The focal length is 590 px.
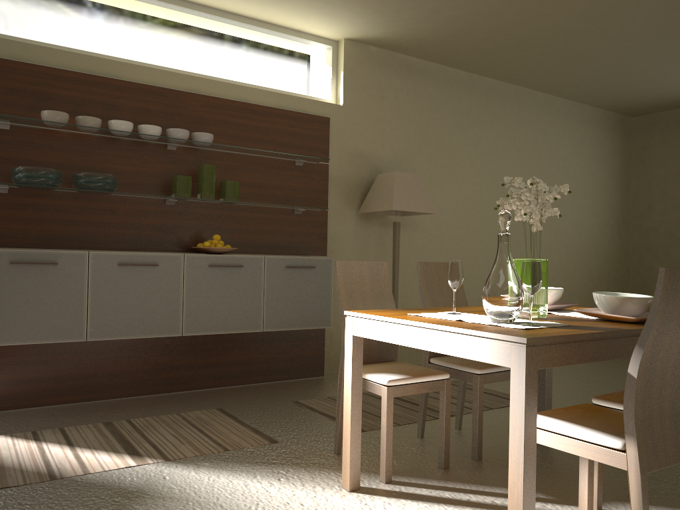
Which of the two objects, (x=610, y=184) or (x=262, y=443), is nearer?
(x=262, y=443)

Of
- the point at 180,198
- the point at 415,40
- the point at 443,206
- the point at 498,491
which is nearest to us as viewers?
the point at 498,491

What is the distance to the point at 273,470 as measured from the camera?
2825mm

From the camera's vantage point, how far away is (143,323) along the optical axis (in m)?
3.91

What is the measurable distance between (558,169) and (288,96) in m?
3.64

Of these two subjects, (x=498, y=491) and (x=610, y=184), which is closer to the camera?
(x=498, y=491)

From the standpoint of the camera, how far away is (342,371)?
3041 mm

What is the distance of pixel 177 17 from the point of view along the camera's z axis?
4.54 m

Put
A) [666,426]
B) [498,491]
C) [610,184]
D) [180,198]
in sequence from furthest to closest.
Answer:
1. [610,184]
2. [180,198]
3. [498,491]
4. [666,426]

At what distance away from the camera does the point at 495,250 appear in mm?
6353

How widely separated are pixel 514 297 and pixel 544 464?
1.30 meters

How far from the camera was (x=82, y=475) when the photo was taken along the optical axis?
270 cm

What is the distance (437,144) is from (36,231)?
12.2 ft

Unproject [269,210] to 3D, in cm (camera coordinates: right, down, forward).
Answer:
(-57, -36, 481)

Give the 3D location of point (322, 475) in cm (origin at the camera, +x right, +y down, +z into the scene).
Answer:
(-8, 104, 278)

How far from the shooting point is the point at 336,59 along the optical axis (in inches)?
210

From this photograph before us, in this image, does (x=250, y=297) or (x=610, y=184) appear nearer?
(x=250, y=297)

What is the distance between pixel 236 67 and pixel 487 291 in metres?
3.40

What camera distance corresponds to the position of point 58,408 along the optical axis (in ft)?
12.7

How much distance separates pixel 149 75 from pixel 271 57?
1.12 meters

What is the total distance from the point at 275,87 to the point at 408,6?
4.16 feet

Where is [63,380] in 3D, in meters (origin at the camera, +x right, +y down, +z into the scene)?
(-1.86, 0.84, 3.96)

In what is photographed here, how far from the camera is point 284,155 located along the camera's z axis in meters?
4.67
